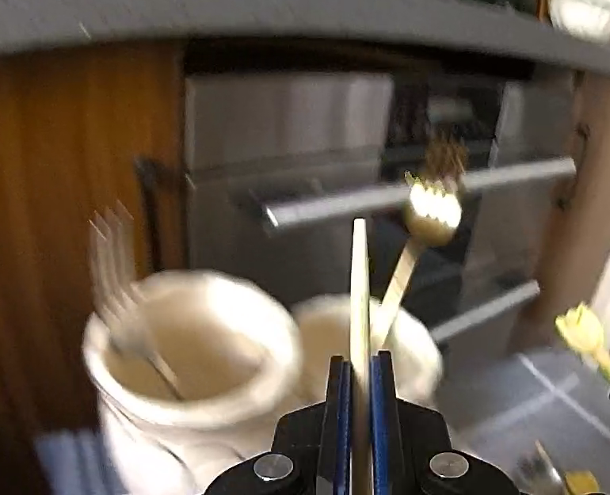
From the camera, how far is the spot at (568, 226)?
a) 80.9 centimetres b) 27.0 centimetres c) 140.1 centimetres d) 46.8 centimetres
Answer: a
Camera-to-spot at (541, 43) range?
a) 48.6 centimetres b) 22.1 centimetres
Answer: a
How far away from the viewer does the spot at (299, 283) sit?
a) 105.6 centimetres b) 11.0 centimetres c) 23.4 centimetres d) 49.7 centimetres
Answer: d
Which has more distance from the camera: the spot at (341, 180) or the spot at (53, 127)?
a) the spot at (341, 180) b) the spot at (53, 127)
Answer: a
Distance between the spot at (30, 84) and the spot at (360, 342) please
a) 39.5 centimetres b) 28.0 centimetres
Answer: b
closer one? the spot at (30, 84) / the spot at (360, 342)
a) the spot at (360, 342) b) the spot at (30, 84)
Answer: a
